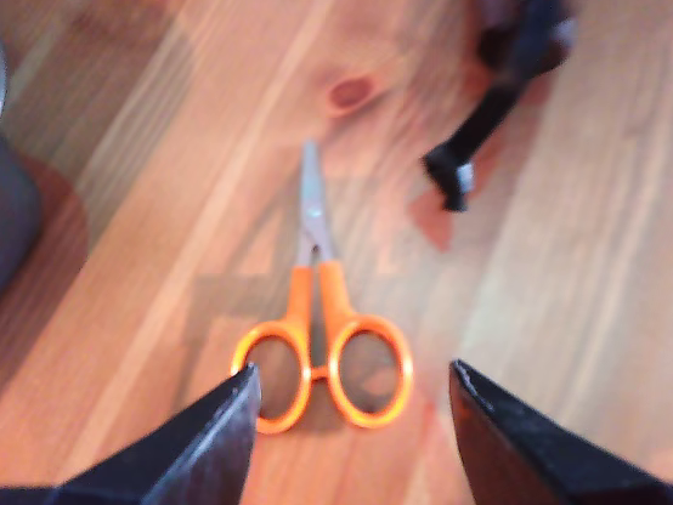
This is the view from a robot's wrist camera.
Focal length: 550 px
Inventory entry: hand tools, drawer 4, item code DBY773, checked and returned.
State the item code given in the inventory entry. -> DBY773
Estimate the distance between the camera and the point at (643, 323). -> 167 millimeters
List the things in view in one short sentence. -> There are orange-handled scissors, a blurry black object at the upper right, a dark object at the left edge, and two dark gripper jaws at the bottom.
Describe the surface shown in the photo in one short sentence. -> It is a wooden surface with visible grain and a reddish-brown knot.
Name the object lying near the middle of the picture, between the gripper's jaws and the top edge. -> Scissors with orange handles
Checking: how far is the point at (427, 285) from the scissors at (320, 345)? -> 39 millimeters
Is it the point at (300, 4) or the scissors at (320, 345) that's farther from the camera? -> the point at (300, 4)
